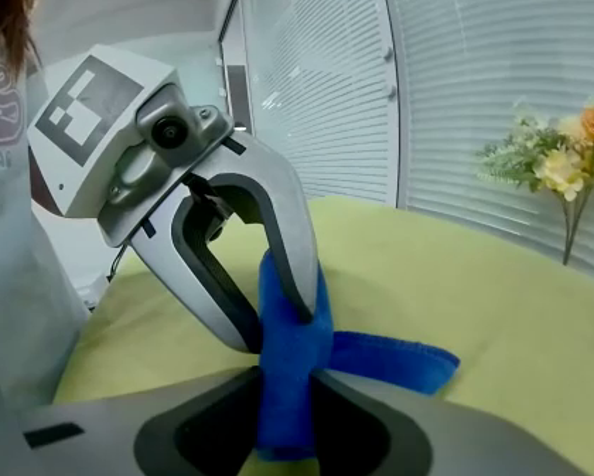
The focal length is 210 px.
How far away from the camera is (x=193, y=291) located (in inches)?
3.88

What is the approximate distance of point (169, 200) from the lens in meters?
0.106

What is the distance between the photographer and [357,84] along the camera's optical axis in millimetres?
532

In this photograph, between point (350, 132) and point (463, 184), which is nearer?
point (463, 184)

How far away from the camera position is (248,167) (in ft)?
0.360

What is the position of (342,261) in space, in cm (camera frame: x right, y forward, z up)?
(5.8, 26.6, -2.9)

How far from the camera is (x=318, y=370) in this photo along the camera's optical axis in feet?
0.325

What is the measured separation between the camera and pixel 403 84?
0.411 metres

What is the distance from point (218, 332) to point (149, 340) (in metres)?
0.107

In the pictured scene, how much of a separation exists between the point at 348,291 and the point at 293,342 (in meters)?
0.122

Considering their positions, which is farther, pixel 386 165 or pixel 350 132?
pixel 350 132

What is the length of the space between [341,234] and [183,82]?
2337mm

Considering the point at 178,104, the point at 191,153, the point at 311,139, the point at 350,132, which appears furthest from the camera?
the point at 311,139

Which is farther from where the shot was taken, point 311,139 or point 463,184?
point 311,139

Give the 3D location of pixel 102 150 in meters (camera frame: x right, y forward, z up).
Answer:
(-0.092, 0.077, 0.045)

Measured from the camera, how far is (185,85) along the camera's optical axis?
172.2cm

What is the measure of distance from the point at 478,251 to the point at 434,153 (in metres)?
0.249

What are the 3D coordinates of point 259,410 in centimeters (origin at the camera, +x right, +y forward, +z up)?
(-1.8, 8.6, -8.6)

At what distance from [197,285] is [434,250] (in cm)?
30.5

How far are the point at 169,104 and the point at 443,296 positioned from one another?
0.819 ft

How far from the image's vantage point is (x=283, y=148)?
1041 mm

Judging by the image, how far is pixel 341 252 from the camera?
0.289 m

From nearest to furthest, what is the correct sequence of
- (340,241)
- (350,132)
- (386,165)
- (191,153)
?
(191,153)
(340,241)
(386,165)
(350,132)
